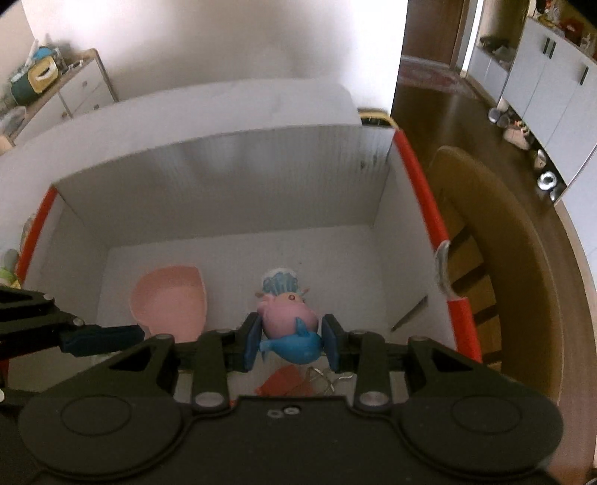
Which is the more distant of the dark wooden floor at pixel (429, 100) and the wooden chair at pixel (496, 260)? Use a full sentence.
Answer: Of the dark wooden floor at pixel (429, 100) and the wooden chair at pixel (496, 260), the one farther from the camera is the dark wooden floor.
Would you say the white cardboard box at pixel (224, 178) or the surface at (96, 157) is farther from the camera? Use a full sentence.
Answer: Ranking the white cardboard box at pixel (224, 178) and the surface at (96, 157) by depth, the farther comes out as the surface at (96, 157).
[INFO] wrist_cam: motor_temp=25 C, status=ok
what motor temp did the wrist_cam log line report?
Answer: 25 C
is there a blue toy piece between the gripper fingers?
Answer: yes, there is
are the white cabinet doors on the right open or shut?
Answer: shut
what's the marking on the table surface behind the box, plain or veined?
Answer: faint grey veining
